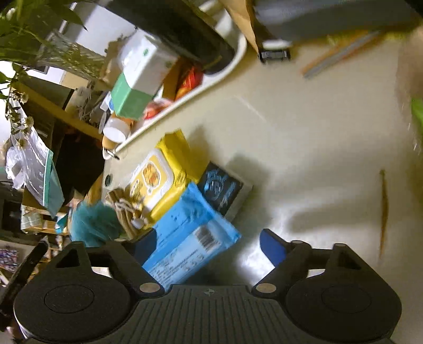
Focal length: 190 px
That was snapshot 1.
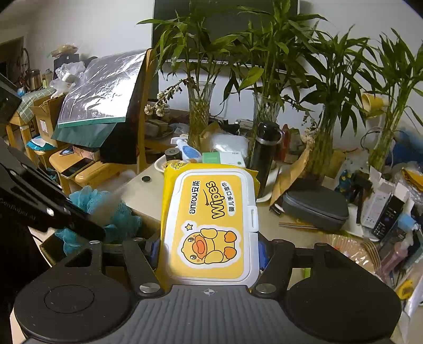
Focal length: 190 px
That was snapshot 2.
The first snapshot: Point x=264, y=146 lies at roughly 19.9 centimetres from the camera.
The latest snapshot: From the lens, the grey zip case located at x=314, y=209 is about 48.1 centimetres away.
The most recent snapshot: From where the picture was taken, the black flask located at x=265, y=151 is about 52.9 centimetres away.
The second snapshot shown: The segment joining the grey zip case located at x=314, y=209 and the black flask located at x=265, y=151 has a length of 21.0 centimetres.
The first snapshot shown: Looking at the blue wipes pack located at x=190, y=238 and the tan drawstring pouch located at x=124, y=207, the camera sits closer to the blue wipes pack.
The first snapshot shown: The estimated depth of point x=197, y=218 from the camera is 18.9 centimetres.
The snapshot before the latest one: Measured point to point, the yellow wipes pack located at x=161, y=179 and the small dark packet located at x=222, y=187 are 8.3 centimetres apart.
